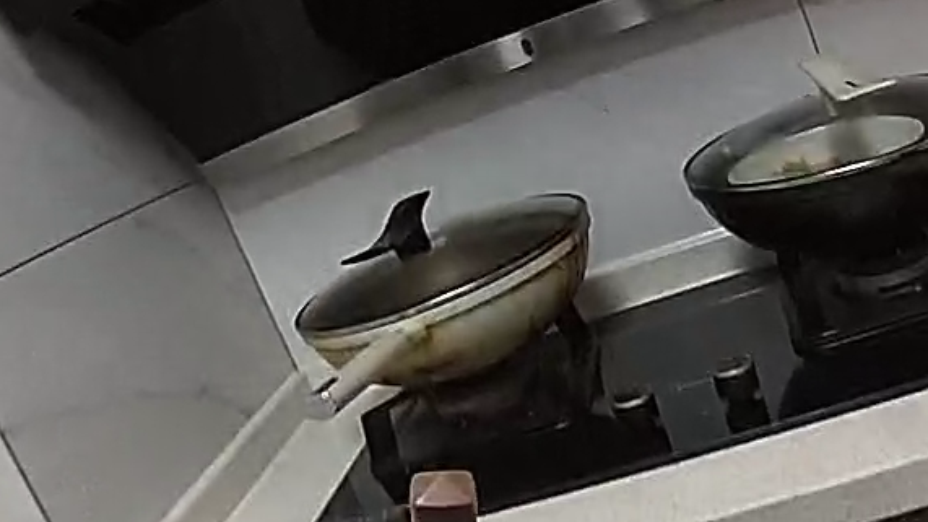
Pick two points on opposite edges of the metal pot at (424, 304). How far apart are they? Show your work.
Physical span: about 30.4 cm
Opposite edges: (296, 323), (587, 247)
Span in pixels = sqrt((587 - 296)^2 + (323 - 247)^2) = 301 px
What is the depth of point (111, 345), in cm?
101.9
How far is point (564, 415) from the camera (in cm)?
96.8
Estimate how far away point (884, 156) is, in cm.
77.2
